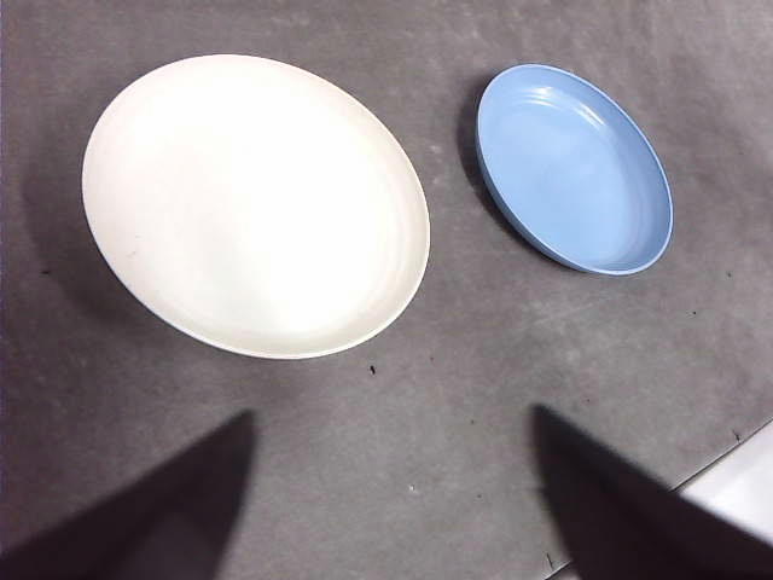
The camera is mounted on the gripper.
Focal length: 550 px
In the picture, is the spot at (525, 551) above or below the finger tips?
In the picture, the spot at (525, 551) is below the finger tips.

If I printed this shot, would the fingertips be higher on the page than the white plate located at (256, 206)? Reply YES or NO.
NO.

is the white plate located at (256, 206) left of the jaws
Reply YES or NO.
YES.

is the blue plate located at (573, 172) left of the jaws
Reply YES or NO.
NO.

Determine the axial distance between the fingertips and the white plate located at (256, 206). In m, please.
Around 0.235 metres forward.

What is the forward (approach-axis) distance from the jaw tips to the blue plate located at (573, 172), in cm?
Looks like 38.5 centimetres.

